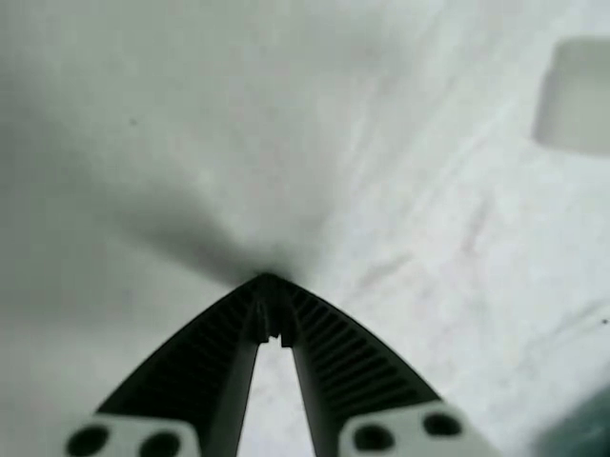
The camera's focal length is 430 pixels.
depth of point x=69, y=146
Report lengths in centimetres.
12 centimetres.
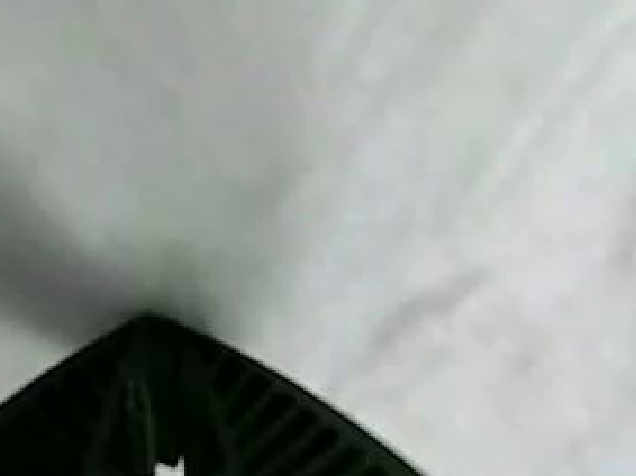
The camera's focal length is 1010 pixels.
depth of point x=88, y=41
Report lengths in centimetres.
12 centimetres.
